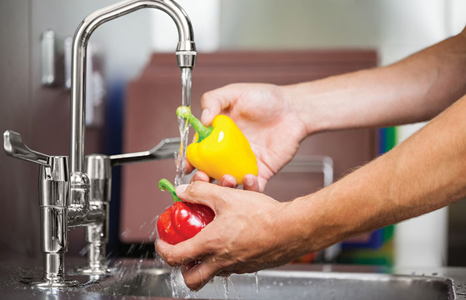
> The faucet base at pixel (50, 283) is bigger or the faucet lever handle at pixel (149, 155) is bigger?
The faucet lever handle.
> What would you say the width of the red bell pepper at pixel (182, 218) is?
Approx. 2.9 in.
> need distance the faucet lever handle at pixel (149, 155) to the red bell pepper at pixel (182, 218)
Approx. 6.2 in.
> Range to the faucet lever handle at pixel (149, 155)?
Approx. 48.2 in.
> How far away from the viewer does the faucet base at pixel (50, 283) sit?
Approx. 42.5 in.
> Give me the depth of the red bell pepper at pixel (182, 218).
Approx. 43.1 in.
